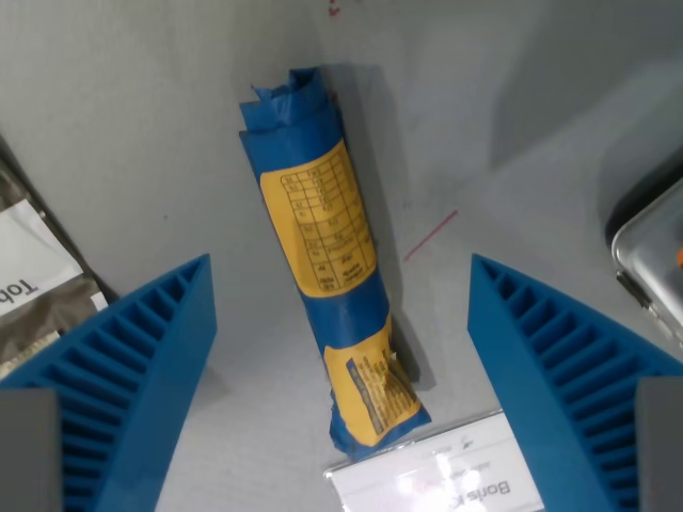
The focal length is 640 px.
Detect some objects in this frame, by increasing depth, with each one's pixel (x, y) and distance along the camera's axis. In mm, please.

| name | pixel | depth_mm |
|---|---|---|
| blue and yellow packet | [292, 140] | 209 |
| clear plastic case | [646, 250] | 240 |
| white name badge | [33, 262] | 259 |
| brown plastic pouch | [47, 290] | 264 |

